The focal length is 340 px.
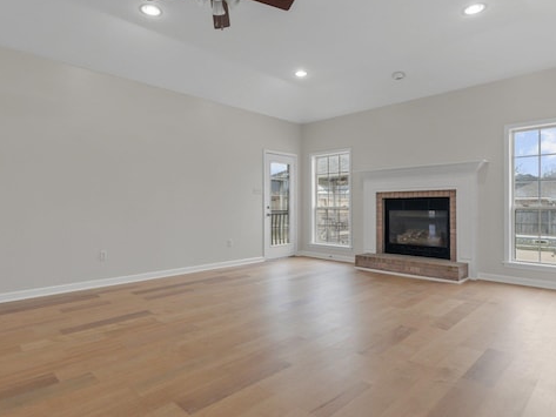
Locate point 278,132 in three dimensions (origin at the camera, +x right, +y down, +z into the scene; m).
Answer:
(0.00, -1.51, 6.75)

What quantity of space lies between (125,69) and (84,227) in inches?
83.7

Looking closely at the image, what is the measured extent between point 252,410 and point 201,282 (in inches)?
121

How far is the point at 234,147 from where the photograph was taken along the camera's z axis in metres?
5.98

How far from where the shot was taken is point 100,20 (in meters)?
3.71

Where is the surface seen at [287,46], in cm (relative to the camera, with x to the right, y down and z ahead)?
(12, -202, 427)

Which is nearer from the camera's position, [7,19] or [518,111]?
[7,19]

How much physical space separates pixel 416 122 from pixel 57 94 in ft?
16.7

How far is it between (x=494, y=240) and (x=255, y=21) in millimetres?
4209

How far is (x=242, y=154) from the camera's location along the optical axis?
6.11 meters

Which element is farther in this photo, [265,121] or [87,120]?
[265,121]

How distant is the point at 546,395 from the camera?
185 cm

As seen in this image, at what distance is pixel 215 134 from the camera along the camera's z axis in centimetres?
571

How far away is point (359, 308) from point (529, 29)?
11.7 feet

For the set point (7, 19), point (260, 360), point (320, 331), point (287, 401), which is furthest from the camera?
point (7, 19)

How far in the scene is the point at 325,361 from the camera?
227 centimetres

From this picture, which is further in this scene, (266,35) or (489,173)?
(489,173)

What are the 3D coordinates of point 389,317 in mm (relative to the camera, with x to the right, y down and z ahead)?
(1055, 1034, 3160)

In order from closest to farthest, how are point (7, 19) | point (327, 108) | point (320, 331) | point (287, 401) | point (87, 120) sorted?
1. point (287, 401)
2. point (320, 331)
3. point (7, 19)
4. point (87, 120)
5. point (327, 108)

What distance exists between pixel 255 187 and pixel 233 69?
6.96 feet

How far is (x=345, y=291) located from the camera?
13.5ft

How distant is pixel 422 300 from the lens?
375 cm

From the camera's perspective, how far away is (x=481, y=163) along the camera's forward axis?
4749mm
